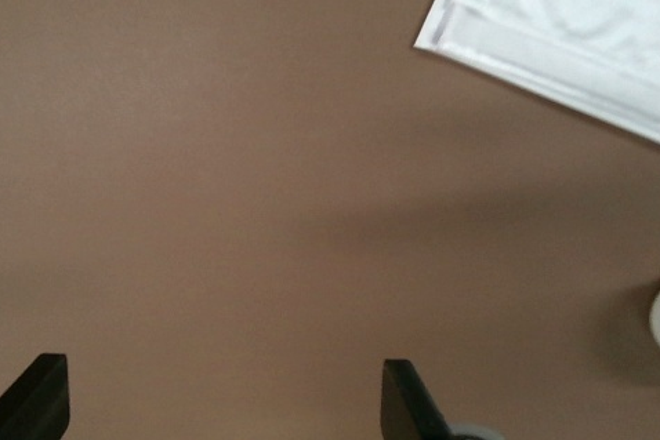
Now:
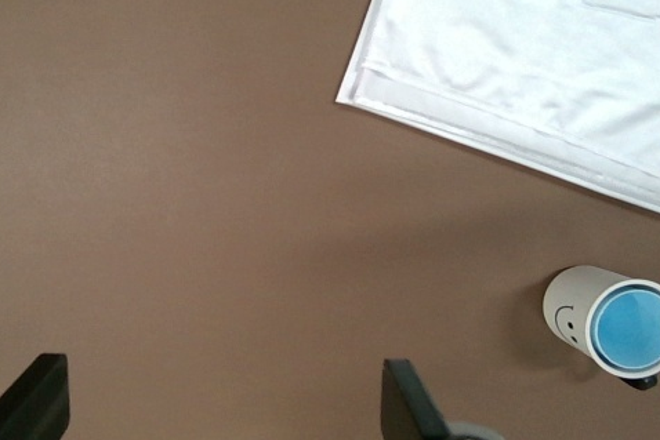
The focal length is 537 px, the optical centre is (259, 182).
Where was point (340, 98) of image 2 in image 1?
[420, 42]
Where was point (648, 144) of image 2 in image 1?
out of view
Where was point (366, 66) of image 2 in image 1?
[458, 2]
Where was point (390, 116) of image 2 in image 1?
[482, 67]
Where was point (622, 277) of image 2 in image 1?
out of view
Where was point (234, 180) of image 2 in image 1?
[282, 135]
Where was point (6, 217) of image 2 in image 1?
[18, 163]
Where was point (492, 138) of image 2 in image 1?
[612, 102]
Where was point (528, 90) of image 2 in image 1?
out of view
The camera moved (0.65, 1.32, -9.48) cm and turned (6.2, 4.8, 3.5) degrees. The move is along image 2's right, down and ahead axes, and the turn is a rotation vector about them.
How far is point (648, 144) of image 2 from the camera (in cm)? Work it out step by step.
In image 1: out of view, so can't triangulate
Estimated depth ~ 57.1 cm
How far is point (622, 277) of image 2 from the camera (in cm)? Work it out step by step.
In image 1: out of view, so can't triangulate
Estimated depth ~ 51.0 cm
